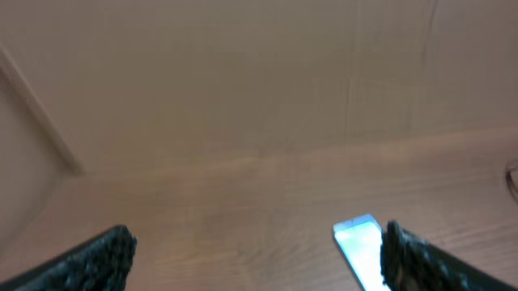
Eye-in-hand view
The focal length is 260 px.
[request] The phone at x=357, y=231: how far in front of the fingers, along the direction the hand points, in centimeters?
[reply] 26 cm from the fingertips.
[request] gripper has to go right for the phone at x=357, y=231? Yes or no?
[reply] yes
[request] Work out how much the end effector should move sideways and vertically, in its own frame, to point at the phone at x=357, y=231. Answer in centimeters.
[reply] You'd move 16 cm right and 25 cm down.
